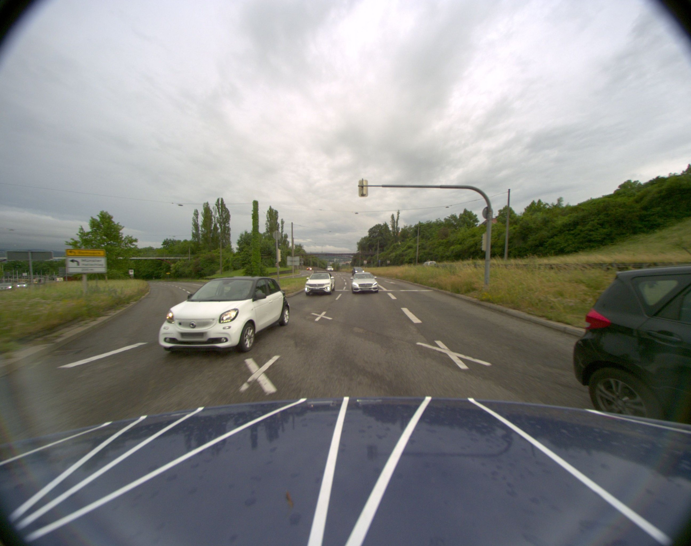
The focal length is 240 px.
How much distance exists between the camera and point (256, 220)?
34.9m

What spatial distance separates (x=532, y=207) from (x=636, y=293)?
74.9m

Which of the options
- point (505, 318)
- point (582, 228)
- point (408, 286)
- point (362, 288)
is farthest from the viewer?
point (582, 228)

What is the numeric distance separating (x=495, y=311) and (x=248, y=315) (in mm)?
8445

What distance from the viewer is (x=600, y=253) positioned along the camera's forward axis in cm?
2451

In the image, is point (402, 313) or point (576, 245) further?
point (576, 245)

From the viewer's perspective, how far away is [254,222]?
114ft

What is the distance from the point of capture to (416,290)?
18.3m

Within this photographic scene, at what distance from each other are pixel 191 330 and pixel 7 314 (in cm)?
484

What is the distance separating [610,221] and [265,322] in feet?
119

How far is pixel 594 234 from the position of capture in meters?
25.8

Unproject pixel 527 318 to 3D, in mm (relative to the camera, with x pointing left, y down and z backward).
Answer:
(-5521, 1319, -7434)

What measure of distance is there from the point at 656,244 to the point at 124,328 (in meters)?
35.9

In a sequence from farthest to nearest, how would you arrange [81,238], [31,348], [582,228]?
[81,238] → [582,228] → [31,348]

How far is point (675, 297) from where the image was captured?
197cm

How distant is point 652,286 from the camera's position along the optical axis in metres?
2.24

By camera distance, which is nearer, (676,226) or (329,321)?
(329,321)

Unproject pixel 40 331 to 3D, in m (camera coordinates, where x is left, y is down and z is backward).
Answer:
(7.61, 1.39, -6.03)

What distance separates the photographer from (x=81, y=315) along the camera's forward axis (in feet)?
23.9

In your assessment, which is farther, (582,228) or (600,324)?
(582,228)

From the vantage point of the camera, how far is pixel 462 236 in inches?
2118

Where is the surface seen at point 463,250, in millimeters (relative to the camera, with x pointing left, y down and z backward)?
(-23745, -5170, -49522)

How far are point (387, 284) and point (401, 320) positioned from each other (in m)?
16.8
